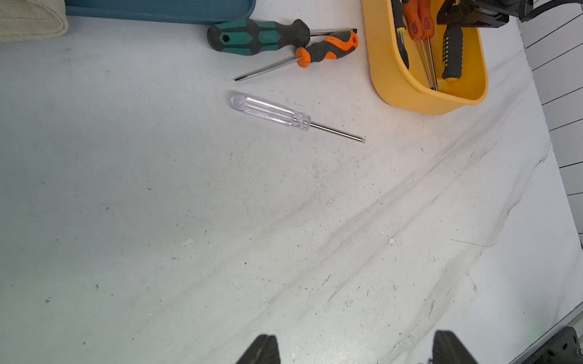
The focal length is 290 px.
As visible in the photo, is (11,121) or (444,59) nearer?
(11,121)

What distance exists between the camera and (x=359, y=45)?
1.163 feet

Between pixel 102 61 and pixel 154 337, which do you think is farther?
pixel 102 61

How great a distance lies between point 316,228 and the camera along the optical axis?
0.943 ft

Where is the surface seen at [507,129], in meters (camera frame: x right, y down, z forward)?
(0.381, -0.088, 0.447)

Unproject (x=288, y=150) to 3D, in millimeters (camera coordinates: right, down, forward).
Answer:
(0, -29, 294)

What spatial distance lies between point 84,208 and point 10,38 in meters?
0.113

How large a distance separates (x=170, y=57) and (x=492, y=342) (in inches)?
18.88

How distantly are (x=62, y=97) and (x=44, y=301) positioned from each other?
130 mm

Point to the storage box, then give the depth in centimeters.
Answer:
(412, 100), 32.0 centimeters

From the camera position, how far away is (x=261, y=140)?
0.286 meters

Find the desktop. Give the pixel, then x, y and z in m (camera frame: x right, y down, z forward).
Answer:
(189, 234), at (-0.077, 0.039, 0.250)

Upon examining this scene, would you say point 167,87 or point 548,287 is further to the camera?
point 548,287

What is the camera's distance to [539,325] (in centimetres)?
38.1

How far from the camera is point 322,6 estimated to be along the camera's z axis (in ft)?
1.134

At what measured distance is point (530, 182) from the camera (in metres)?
0.445

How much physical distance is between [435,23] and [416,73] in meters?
0.082

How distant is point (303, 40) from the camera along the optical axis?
30.4 centimetres

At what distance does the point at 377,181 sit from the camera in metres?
0.325
